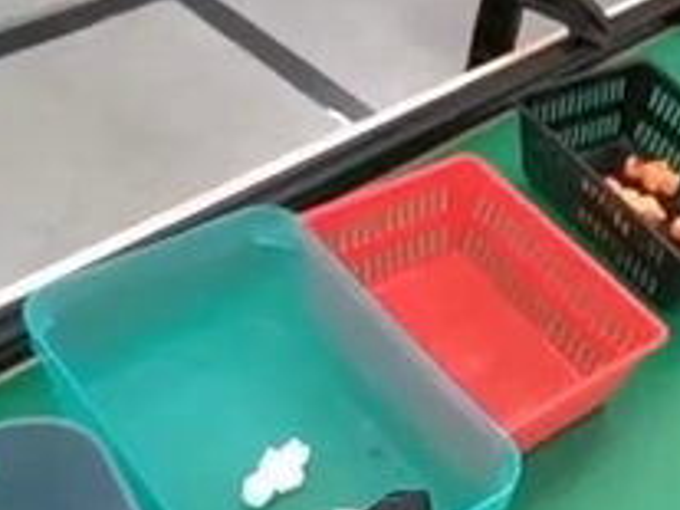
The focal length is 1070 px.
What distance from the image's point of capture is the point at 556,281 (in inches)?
20.77

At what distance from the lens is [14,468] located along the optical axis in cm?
42.9

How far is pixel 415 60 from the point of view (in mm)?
2293

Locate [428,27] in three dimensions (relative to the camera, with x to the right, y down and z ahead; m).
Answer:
(0.203, -0.490, 2.383)

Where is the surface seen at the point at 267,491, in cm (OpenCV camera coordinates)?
(-3.0, 10.2, 46.3)

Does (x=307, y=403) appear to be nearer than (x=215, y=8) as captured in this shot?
Yes

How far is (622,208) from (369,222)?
137 mm

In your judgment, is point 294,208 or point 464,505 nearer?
point 464,505

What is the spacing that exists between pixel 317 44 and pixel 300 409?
6.100ft

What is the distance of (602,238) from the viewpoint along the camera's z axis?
0.588m

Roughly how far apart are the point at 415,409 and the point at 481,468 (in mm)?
44

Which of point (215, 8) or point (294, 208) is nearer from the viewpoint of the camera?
point (294, 208)

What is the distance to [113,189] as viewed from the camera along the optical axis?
1910mm

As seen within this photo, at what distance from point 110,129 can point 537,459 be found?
1.635m

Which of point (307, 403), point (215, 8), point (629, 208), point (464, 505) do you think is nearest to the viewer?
point (464, 505)

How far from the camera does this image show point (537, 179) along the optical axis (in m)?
0.620

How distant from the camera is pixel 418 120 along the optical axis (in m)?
0.649

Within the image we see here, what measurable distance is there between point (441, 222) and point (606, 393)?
0.438 feet

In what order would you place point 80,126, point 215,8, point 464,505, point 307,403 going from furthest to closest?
point 215,8 > point 80,126 > point 307,403 > point 464,505

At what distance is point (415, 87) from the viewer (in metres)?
2.221

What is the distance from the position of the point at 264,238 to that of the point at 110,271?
2.83 inches

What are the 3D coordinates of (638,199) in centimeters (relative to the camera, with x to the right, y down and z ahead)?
(18.1, -3.5, 63.0)

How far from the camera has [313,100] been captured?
2151 millimetres
